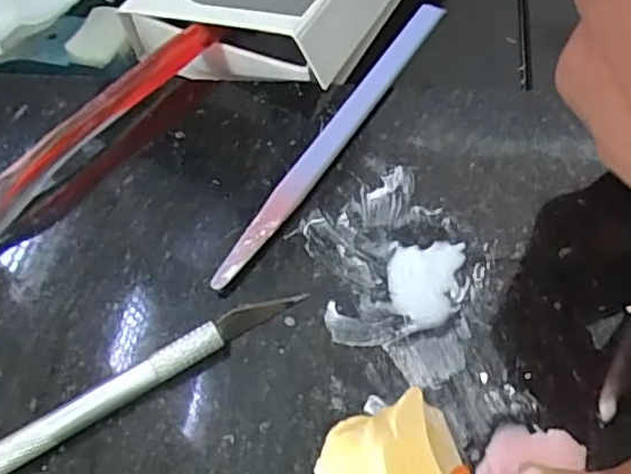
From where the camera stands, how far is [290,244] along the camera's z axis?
0.202 m

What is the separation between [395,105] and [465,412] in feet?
0.359

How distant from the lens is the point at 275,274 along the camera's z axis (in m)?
0.197

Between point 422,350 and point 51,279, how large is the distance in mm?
115

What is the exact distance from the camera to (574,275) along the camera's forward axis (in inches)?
7.24

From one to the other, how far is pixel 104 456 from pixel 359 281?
0.082 metres

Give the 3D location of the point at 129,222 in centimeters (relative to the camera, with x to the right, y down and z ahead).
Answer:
(-6.0, -0.5, 21.4)

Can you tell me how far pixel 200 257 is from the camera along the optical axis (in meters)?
0.203

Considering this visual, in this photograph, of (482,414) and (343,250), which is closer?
(482,414)

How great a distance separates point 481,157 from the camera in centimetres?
21.0

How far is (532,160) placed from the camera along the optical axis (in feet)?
0.680

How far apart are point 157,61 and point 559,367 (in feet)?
0.550

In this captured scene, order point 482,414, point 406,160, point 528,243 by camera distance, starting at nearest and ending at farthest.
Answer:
point 482,414, point 528,243, point 406,160

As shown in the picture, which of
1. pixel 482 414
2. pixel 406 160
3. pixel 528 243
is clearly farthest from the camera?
pixel 406 160

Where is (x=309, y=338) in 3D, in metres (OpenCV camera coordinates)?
(-0.001, 0.028, 0.185)

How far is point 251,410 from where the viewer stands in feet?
0.576

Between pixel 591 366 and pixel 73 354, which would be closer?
pixel 591 366

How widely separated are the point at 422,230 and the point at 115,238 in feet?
0.318

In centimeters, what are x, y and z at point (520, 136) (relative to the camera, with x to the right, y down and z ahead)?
(6.9, -3.4, 21.4)

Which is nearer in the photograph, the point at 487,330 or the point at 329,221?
the point at 487,330

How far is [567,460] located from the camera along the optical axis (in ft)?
0.518

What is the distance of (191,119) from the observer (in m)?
0.234

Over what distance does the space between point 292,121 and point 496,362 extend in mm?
109
